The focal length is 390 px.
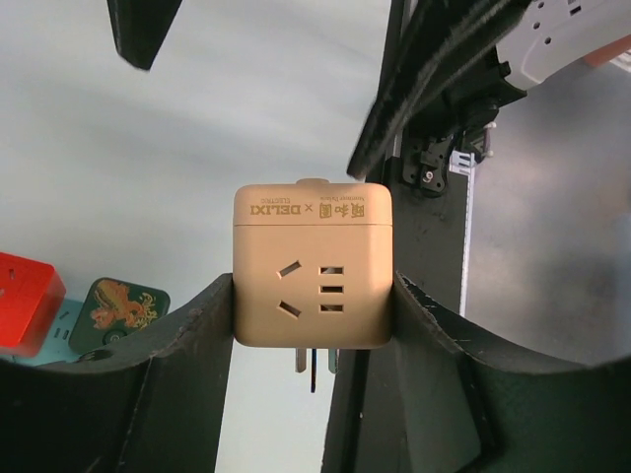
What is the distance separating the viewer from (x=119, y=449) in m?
0.064

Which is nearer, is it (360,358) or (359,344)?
(359,344)

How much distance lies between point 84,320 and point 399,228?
345mm

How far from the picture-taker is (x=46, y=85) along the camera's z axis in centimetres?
36.6

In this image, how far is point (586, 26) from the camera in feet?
1.028

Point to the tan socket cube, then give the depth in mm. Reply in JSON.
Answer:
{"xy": [315, 264], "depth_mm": 132}

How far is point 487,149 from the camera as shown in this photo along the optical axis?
0.549 m

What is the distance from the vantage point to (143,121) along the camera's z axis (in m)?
0.393

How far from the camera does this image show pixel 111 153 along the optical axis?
1.238 ft

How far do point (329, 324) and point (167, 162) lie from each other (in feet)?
1.072

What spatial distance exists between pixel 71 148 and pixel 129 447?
38.2cm

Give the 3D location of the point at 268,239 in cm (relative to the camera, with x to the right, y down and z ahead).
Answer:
(-1.7, 0.0, 13.3)

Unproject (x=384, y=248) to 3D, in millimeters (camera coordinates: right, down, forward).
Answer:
(23, 3, 134)

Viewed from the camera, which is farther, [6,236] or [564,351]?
[564,351]

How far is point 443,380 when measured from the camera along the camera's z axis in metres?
0.089

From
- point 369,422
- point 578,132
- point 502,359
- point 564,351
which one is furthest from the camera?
point 578,132

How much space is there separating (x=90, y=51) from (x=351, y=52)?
30.1cm

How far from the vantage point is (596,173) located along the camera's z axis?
0.633 metres
